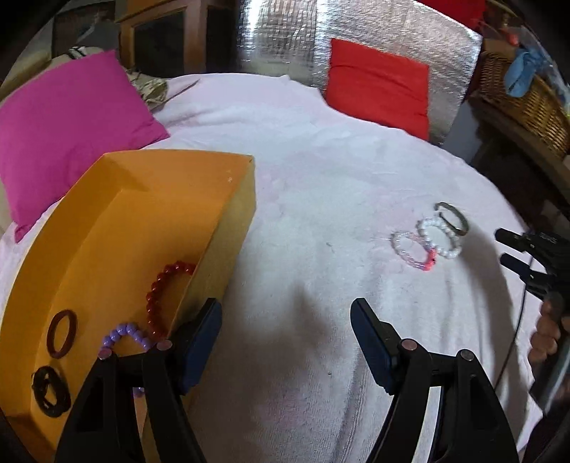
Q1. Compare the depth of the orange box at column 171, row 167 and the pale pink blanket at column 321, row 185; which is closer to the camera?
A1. orange box

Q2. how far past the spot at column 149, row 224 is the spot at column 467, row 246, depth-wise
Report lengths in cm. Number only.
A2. 3.1

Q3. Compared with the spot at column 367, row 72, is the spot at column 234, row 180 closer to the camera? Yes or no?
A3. Yes.

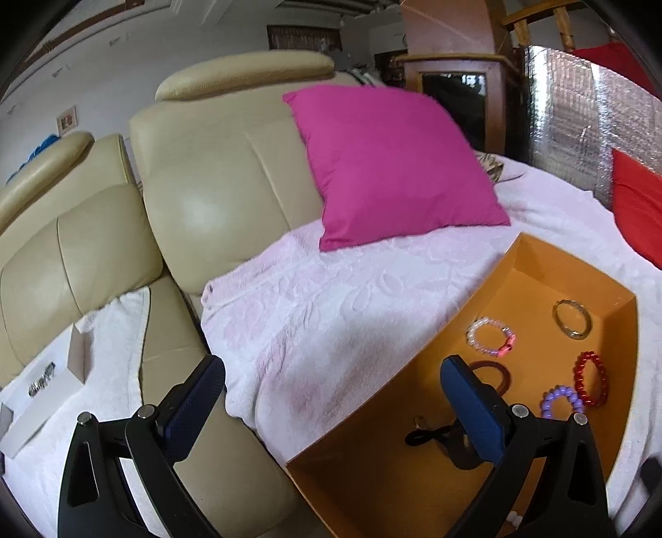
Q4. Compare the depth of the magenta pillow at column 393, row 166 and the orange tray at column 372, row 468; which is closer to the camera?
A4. orange tray

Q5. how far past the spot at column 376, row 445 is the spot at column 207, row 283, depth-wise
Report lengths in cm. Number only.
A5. 22.5

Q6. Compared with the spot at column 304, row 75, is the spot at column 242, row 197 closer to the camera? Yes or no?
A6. Yes.

